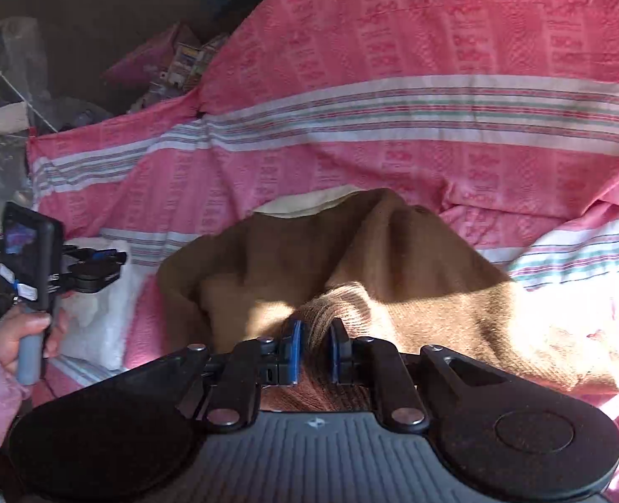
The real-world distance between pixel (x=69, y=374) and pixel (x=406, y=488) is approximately 69.4 cm.
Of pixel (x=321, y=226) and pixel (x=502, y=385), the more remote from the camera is pixel (x=321, y=226).
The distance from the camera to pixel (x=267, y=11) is 34.0 cm.
